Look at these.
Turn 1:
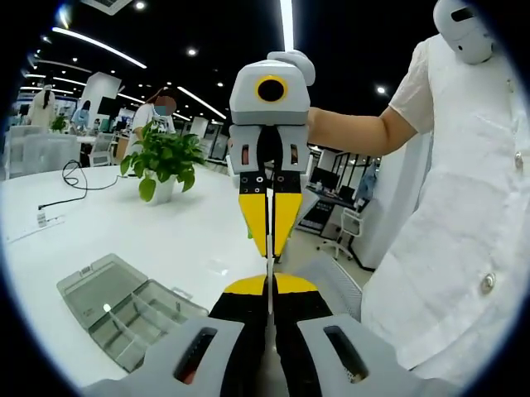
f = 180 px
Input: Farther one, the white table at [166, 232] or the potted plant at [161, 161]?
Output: The potted plant.
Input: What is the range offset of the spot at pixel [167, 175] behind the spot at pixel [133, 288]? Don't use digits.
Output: Thirty-nine centimetres.
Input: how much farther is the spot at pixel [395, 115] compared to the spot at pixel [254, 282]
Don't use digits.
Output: Seventeen centimetres.
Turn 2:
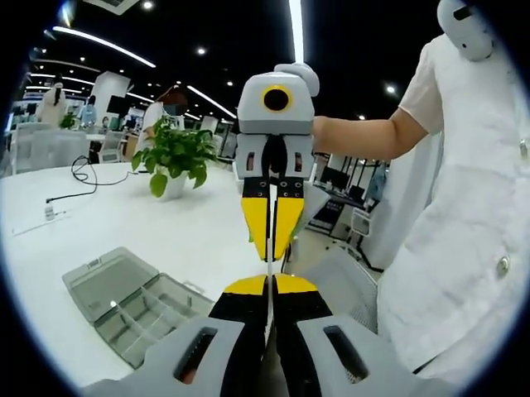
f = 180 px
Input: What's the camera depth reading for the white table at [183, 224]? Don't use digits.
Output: Forty-nine centimetres.
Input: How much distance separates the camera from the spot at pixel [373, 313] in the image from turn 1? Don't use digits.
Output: Thirteen centimetres.
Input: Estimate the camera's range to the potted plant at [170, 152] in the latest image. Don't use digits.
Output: Fifty-six centimetres.
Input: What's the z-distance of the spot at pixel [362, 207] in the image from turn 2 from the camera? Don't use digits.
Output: Two hundred sixty-six centimetres.
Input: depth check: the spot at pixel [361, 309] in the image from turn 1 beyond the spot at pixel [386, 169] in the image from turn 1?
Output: No.
